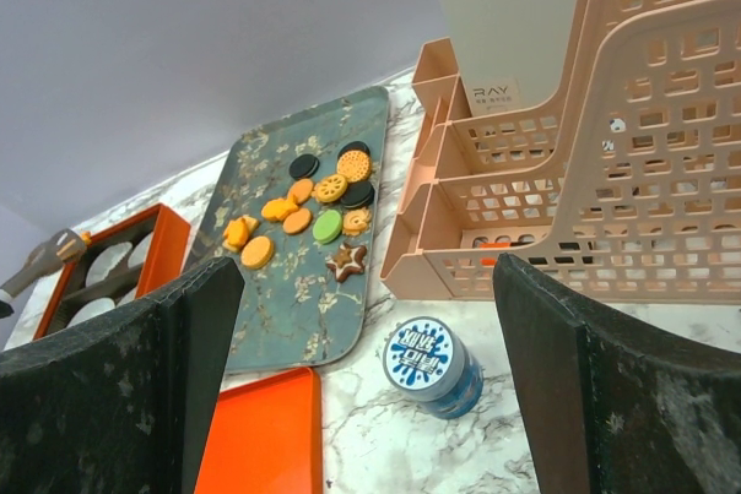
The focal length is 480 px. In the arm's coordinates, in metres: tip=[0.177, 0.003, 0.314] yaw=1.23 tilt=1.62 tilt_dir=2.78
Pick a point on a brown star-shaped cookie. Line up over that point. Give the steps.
Brown star-shaped cookie: at (345, 262)
Going straight down, the gripper lands at: (557, 484)
Error right in the picture: about -0.176 m
Error up in the picture: about 0.241 m
Picture right, in the arm's axes = (cos(yaw), sin(yaw)) = (cos(1.23), sin(1.23)) = (0.334, 0.942)
Picture up, in the arm's axes = (-sin(yaw), cos(yaw)) = (-0.942, 0.334)
Move = error right * picture right + error up * picture up = -0.176 * (0.334, 0.942) + 0.241 * (-0.942, 0.334) = (-0.286, -0.085) m
Target = tip + move = (0.177, 0.003) + (-0.286, -0.085) = (-0.109, -0.082) m
Length of the move = sqrt((-0.286)^2 + (-0.085)^2) = 0.298 m
Lined up before moving (within 0.02 m)? 0.298 >= 0.02, so no
